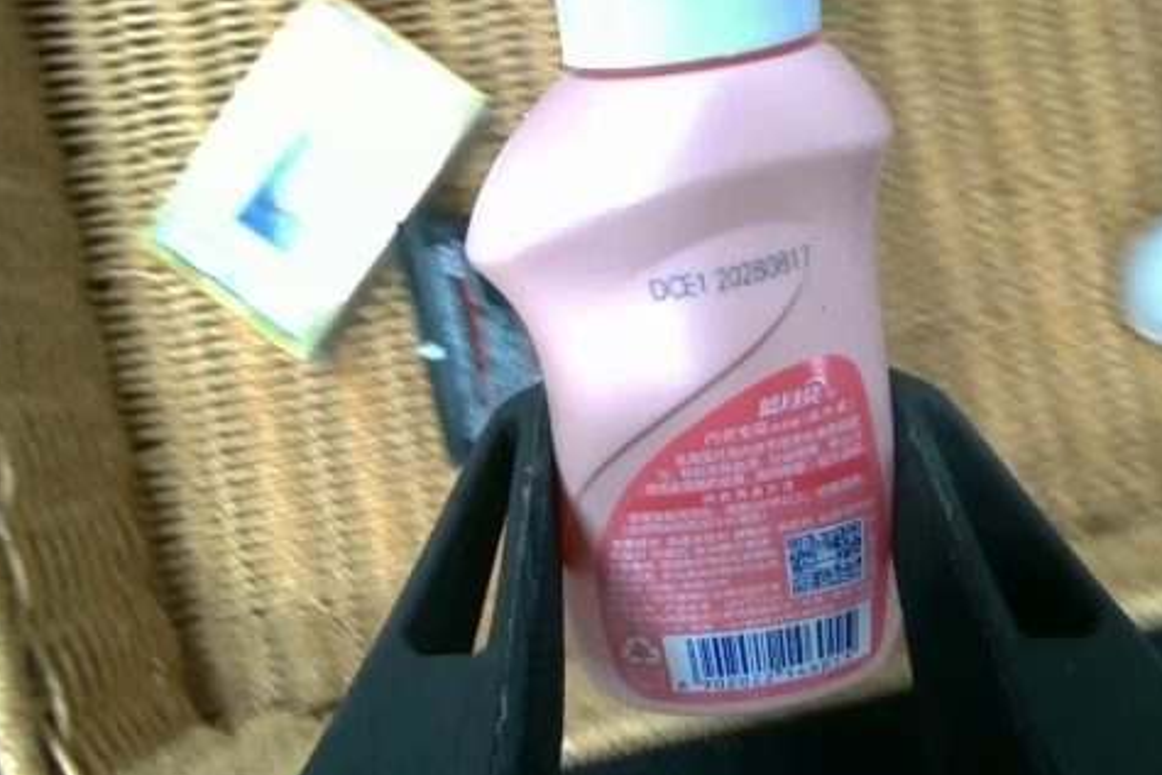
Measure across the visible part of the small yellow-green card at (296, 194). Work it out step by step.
Physical size ≈ 9.6 cm
Edges: (222, 301), (404, 40)
Size in pixels = √((404 - 222)² + (301 - 40)²) = 318 px
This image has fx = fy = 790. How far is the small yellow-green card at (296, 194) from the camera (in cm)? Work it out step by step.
Depth = focal length · physical size / size in pixels = 790 · 9.6 / 318 = 23.8 cm
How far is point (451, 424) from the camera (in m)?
0.237
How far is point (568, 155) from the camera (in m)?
0.086
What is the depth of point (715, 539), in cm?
9.8
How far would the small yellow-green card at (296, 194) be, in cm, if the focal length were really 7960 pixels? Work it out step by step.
Depth = focal length · physical size / size in pixels = 7960 · 9.6 / 318 = 240.3 cm
